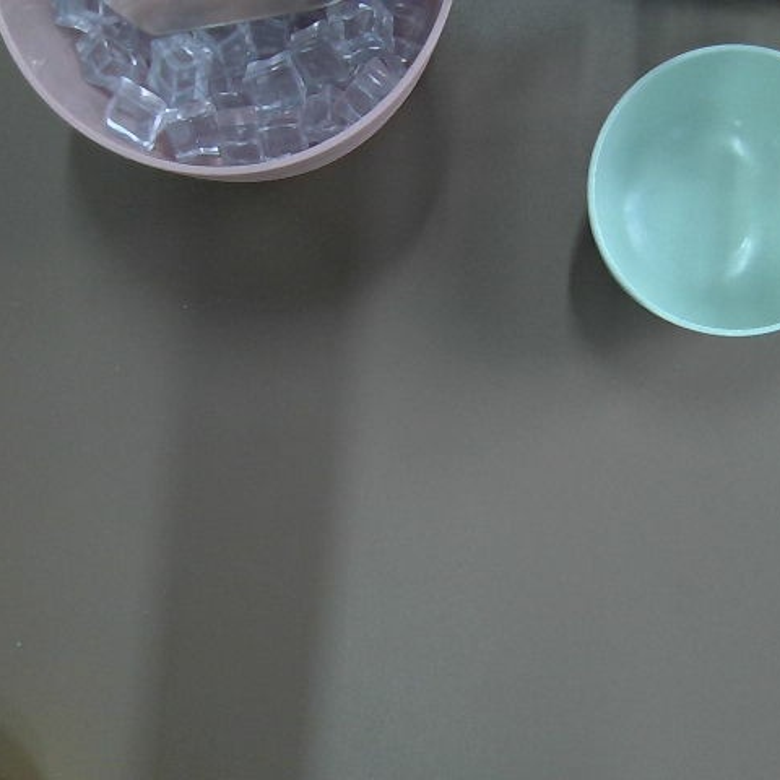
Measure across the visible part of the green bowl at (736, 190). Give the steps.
Real size ≈ 13.5 cm
Edges: (734, 46), (734, 335)
Size in pixels = 335 − 46 = 289 px
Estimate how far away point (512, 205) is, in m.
0.406
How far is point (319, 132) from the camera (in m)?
0.352
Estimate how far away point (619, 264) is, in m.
0.368
